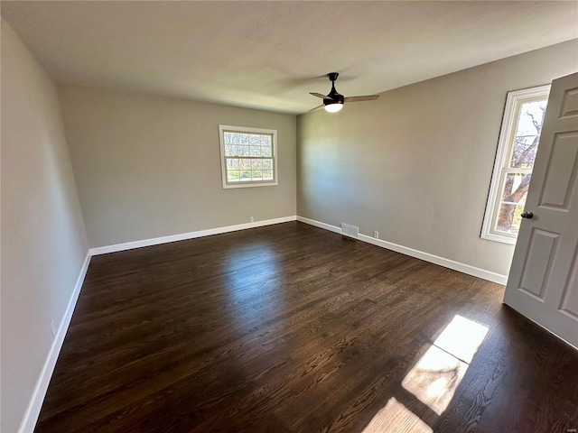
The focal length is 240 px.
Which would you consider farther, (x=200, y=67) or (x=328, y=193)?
(x=328, y=193)

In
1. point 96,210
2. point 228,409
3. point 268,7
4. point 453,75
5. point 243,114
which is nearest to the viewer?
point 228,409

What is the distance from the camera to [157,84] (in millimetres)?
3393

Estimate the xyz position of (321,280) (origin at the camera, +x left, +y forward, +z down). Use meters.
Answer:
(-0.41, 3.01, 0.82)

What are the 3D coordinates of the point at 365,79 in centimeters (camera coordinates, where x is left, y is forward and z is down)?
(-104, 323, -187)

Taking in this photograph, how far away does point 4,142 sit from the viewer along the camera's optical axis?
1537mm

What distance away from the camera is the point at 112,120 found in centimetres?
374

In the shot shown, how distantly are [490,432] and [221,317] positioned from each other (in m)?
2.05

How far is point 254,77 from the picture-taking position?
10.2ft

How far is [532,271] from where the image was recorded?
223 centimetres

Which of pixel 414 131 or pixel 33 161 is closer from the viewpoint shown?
pixel 33 161

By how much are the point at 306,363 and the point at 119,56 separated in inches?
137

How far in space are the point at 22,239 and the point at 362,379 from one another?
2.49m

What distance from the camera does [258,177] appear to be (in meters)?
5.48

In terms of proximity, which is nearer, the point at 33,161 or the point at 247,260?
the point at 33,161

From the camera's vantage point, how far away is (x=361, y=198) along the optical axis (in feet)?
14.6

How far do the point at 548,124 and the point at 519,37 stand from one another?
861 mm

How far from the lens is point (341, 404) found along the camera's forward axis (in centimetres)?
147

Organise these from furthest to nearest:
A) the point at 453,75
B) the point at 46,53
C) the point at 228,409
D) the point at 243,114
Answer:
the point at 243,114, the point at 453,75, the point at 46,53, the point at 228,409

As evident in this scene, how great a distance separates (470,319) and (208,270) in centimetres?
308

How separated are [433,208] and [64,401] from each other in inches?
166

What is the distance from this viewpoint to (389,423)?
1365mm

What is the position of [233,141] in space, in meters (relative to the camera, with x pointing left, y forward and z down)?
(1.17, 4.97, -1.59)
